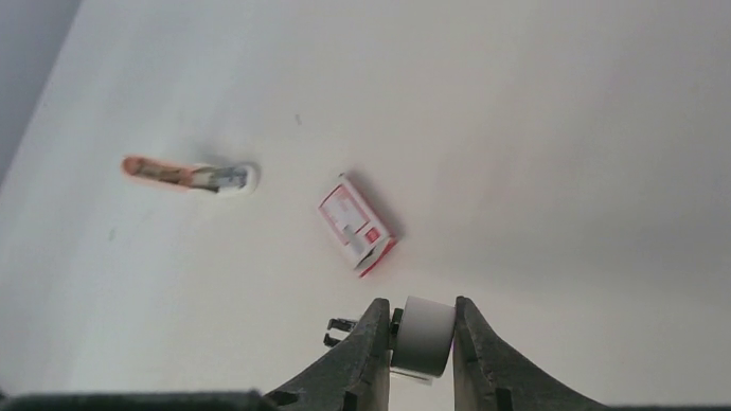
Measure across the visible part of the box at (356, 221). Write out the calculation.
True span ≈ 3.6 cm
Edge pixels: (335, 238), (372, 210)
Span in pixels = √((372 - 335)² + (238 - 210)²) = 46 px
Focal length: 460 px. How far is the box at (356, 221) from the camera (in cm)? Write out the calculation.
Depth = focal length × true span / span in pixels = 460 × 3.6 / 46 = 36.0 cm
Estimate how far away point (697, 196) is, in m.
0.266
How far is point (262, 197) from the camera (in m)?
0.403
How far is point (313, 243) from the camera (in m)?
0.369
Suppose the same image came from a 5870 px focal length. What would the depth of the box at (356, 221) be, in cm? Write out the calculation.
Depth = focal length × true span / span in pixels = 5870 × 3.6 / 46 = 459.4 cm
